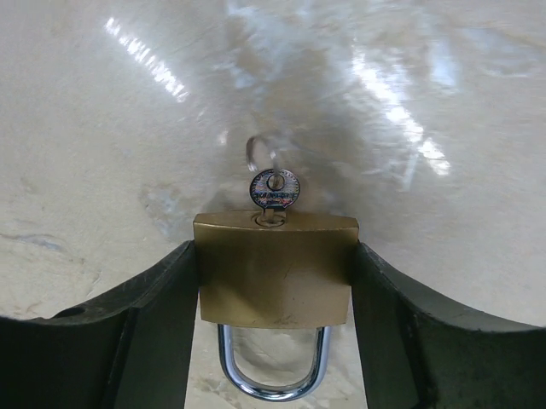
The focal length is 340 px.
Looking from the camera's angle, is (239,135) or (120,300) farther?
(239,135)

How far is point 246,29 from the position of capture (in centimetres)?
12.5

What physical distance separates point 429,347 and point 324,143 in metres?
0.092

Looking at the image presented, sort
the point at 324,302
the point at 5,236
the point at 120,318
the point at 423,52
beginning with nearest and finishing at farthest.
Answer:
1. the point at 120,318
2. the point at 423,52
3. the point at 324,302
4. the point at 5,236

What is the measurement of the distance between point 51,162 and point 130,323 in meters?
0.117

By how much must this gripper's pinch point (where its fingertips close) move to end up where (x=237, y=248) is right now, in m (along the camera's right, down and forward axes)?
(-0.016, -0.002, -0.014)

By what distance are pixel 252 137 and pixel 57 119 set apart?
0.086 m

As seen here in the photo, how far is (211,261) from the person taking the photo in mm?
139

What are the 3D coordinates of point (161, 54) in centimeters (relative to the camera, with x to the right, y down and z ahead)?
(-4.6, -6.1, 13.0)

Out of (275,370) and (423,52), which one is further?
(275,370)

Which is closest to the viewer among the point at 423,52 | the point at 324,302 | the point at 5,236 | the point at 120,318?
the point at 120,318

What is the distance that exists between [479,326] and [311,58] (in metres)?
0.106

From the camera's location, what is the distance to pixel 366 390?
0.116 metres

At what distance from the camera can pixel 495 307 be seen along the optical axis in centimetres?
16.5

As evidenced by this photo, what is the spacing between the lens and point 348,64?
0.415ft

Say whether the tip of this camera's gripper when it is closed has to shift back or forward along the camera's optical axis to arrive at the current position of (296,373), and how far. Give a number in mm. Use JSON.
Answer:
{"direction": "forward", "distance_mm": 44}

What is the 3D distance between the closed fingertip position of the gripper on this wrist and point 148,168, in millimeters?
68

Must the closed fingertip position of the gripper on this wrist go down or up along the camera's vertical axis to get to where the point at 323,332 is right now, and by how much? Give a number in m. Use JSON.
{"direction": "down", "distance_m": 0.042}

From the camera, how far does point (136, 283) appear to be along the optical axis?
0.096 metres

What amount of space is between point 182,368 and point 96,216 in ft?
0.302

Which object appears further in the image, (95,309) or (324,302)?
(324,302)

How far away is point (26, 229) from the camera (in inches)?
6.64

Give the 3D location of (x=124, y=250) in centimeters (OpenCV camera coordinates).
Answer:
(-7.9, 2.1, 16.9)

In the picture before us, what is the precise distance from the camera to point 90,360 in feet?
0.190

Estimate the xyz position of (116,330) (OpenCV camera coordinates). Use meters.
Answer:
(-0.033, 0.024, 0.067)

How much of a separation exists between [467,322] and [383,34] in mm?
103

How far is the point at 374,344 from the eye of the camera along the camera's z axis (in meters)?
0.106
